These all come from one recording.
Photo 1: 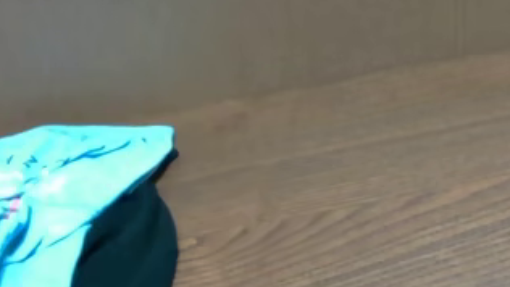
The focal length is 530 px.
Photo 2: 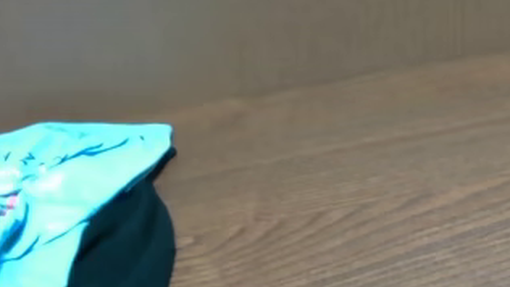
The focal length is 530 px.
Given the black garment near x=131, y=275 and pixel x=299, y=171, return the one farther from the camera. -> pixel x=299, y=171
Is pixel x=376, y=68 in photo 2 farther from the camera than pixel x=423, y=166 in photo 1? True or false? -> True.
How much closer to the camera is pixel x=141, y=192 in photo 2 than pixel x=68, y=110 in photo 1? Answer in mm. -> 176
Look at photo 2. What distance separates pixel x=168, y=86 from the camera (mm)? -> 626
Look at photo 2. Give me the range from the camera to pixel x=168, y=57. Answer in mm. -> 605
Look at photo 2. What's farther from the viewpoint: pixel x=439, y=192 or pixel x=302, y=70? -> pixel x=302, y=70
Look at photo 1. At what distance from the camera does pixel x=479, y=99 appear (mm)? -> 498
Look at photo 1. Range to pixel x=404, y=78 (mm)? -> 578
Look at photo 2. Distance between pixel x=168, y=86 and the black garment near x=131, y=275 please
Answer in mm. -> 292
